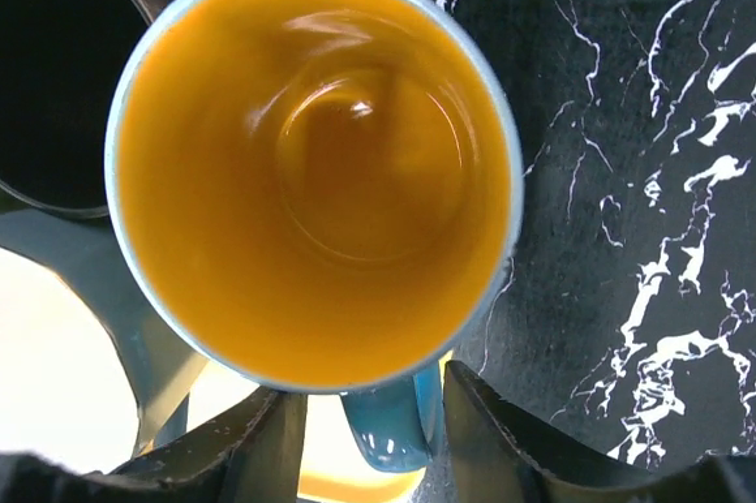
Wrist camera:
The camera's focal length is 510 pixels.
- If you covered the half of the photo that does show the black mug at (43, 50), which half would stay visible, right or left?
- Right.
- Reading the photo row by row from the top, which of the blue handle at (396, 418) or the black mug at (43, 50) would you reach first?
- The black mug.
- With the camera looking straight north, which compass direction, west or east, leads from the blue handle at (396, 418) toward the black mug at (43, 50)?
- West.
